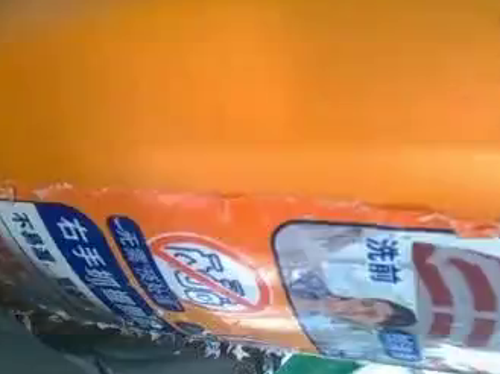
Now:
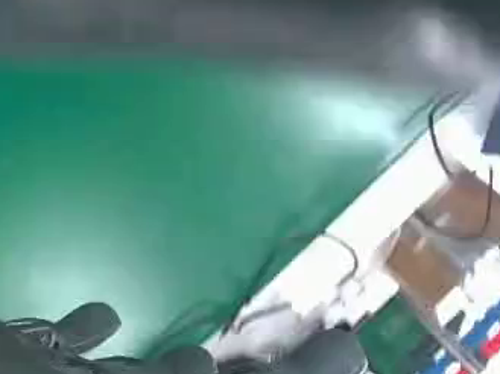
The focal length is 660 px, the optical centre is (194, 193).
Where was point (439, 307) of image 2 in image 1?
out of view
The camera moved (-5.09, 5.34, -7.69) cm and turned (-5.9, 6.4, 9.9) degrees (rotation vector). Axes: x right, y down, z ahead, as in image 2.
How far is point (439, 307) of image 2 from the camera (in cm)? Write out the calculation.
Match in image 1: out of view, so can't triangulate
Depth by eye ≈ 112.4 cm
